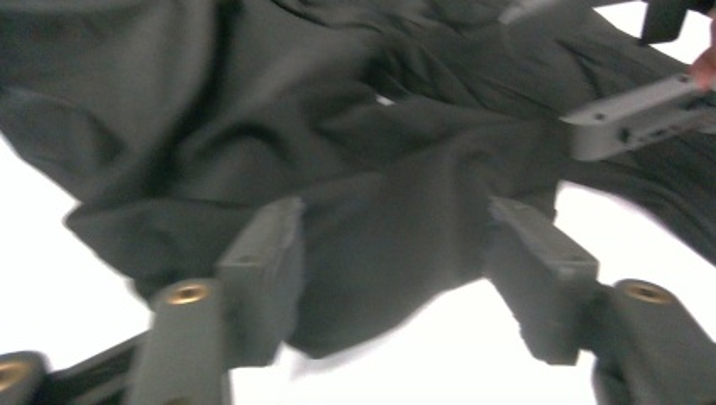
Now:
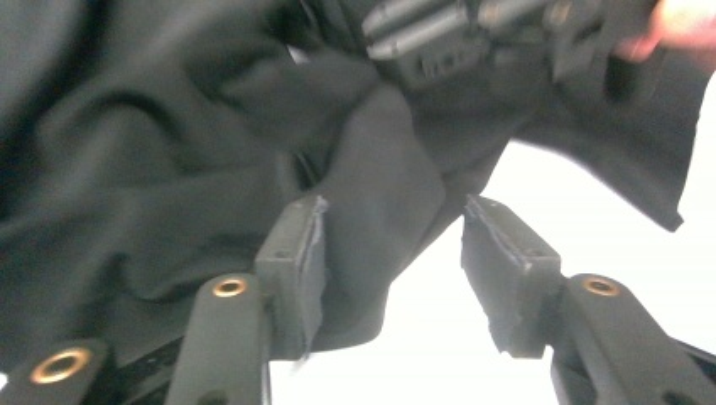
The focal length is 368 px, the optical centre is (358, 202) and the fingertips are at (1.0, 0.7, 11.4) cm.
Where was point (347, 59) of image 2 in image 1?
[427, 102]
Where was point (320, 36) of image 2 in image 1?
[403, 83]
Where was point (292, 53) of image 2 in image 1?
[381, 94]
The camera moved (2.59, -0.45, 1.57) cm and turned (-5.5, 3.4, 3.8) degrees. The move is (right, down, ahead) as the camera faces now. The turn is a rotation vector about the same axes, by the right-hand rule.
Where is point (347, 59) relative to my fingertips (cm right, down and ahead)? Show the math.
Match in image 1: (427, 102)
Lens distortion: small
Corrected for the turn = (427, 102) rotated by (5.5, -3.4, -3.8) degrees = (398, 60)
Disparity in x = 398 - 347 = 51 px
Pixels from centre = 398 - 358 = 40 px
Depth = (focal length × move right - pixels from centre × move ahead) / disparity = (368 × 2.59 - 40 × 1.57) / 51 = (953.12 - 62.8) / 51 = 890.32 / 51 = 17.5 cm
Right of the camera = (x - centre x) × depth / focal length = (347 - 358) × 17.5 / 368 = -0.5 cm
Down from the camera = (y - centre y) × depth / focal length = (59 - 202) × 17.5 / 368 = -6.8 cm
From the fingertips = (right, down, depth) - fingertips = (-0.5, -6.8, 17.5) - (1.0, 0.7, 11.4) = (-1.5, -7.5, 6.1) cm
Between the fingers? no
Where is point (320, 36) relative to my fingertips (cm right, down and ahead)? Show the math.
Match in image 1: (403, 83)
Lens distortion: small
Corrected for the turn = (403, 83) rotated by (5.5, -3.4, -3.8) degrees = (373, 41)
Disparity in x = 373 - 320 = 53 px
Pixels from centre = 373 - 358 = 15 px
Depth = (focal length × move right - pixels from centre × move ahead) / disparity = (368 × 2.59 - 15 × 1.57) / 53 = (953.12 - 23.55) / 53 = 929.57 / 53 = 17.5 cm
Right of the camera = (x - centre x) × depth / focal length = (320 - 358) × 17.5 / 368 = -1.8 cm
Down from the camera = (y - centre y) × depth / focal length = (36 - 202) × 17.5 / 368 = -7.9 cm
From the fingertips = (right, down, depth) - fingertips = (-1.8, -7.9, 17.5) - (1.0, 0.7, 11.4) = (-2.8, -8.6, 6.1) cm
Between the fingers? no
